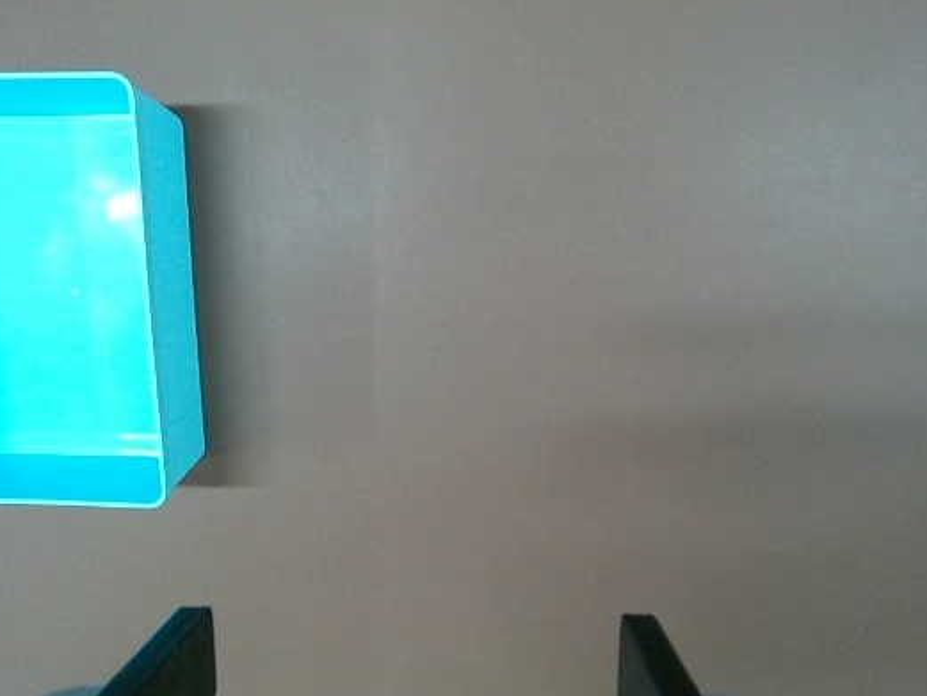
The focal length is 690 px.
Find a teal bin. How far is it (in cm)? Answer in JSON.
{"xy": [41, 344], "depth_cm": 62.4}
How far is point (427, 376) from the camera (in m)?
0.613
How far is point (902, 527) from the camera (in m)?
0.623
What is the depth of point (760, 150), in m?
0.563
